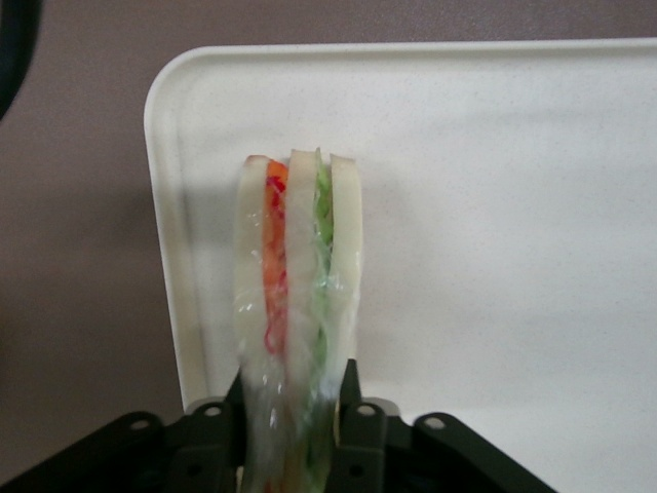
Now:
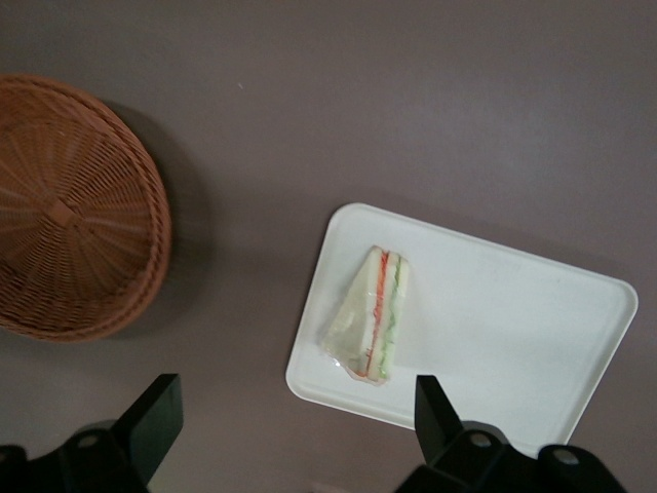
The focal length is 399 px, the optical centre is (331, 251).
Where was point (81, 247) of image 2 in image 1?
out of view
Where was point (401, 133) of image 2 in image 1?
out of view
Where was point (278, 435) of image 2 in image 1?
out of view
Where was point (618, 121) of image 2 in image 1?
out of view
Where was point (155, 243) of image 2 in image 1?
out of view
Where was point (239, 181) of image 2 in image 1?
out of view
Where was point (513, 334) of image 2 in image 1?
out of view
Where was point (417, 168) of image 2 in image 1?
out of view
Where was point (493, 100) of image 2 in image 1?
out of view
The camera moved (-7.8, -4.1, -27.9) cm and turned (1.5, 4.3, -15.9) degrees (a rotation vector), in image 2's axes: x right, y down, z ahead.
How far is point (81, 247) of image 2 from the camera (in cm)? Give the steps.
In image 1: out of view, so can't triangulate
Estimated depth ≈ 47.5 cm
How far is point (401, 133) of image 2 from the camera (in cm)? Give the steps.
In image 1: out of view, so can't triangulate
Estimated depth ≈ 43.9 cm
